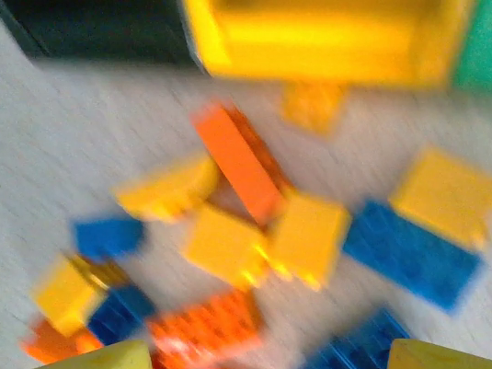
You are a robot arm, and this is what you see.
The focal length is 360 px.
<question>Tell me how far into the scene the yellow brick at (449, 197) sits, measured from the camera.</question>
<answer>16.1 centimetres</answer>
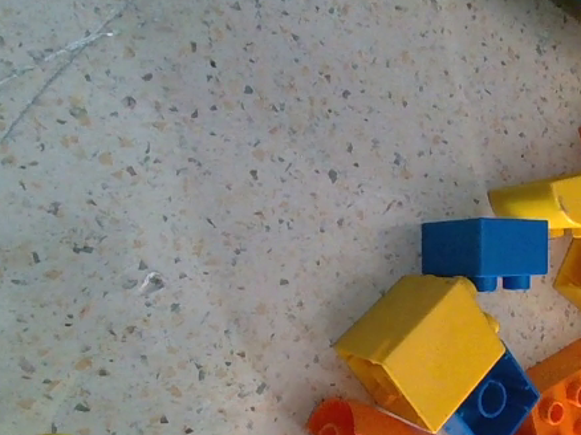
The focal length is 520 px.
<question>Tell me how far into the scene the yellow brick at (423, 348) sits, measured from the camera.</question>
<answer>15.7 centimetres</answer>
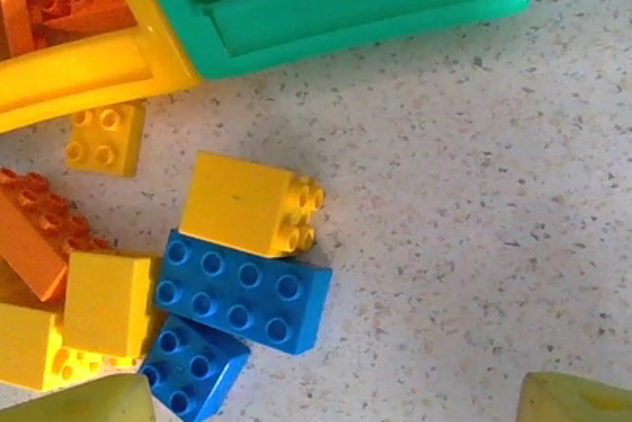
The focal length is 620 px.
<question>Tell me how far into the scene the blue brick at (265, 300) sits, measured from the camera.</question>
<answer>22.6 centimetres</answer>
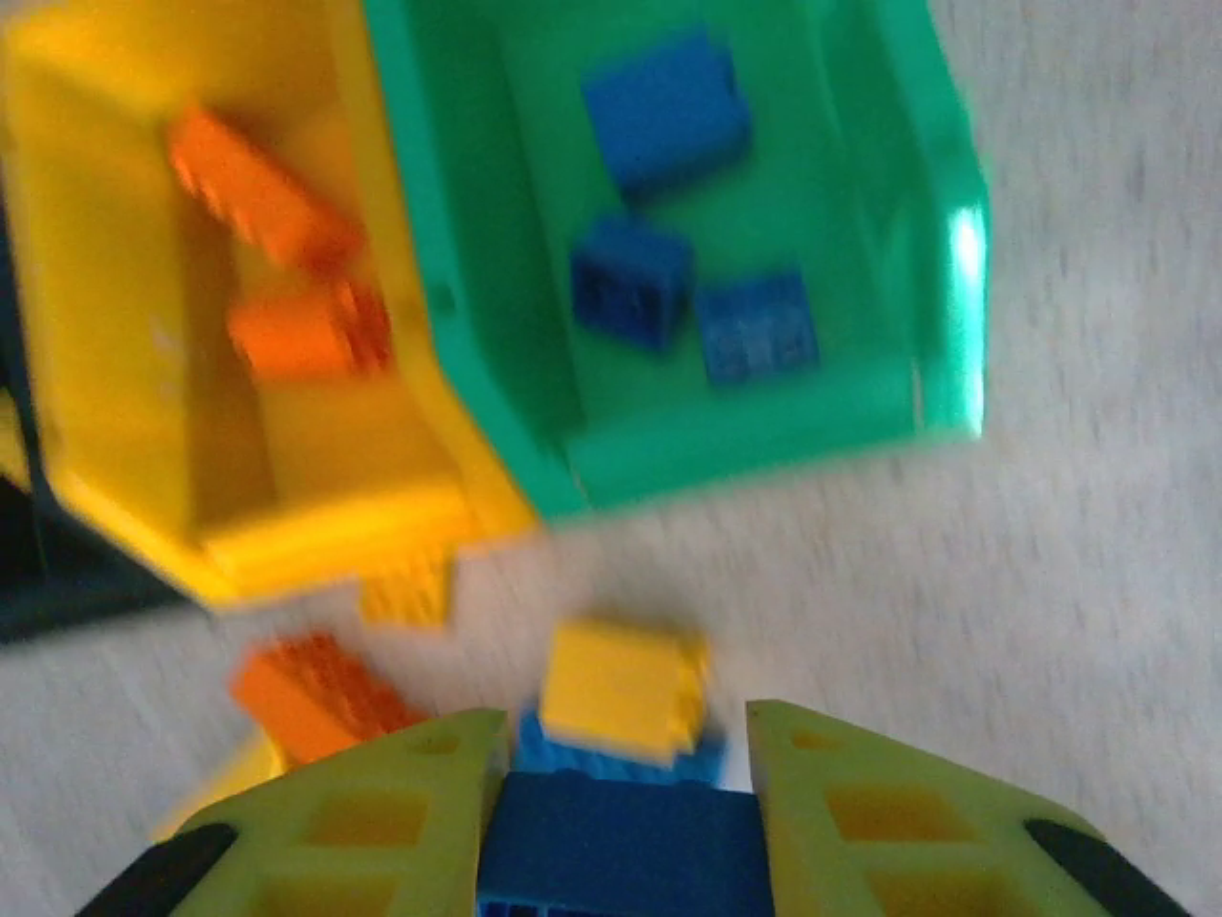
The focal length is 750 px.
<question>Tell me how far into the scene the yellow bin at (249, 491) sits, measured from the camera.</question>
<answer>25.9 centimetres</answer>
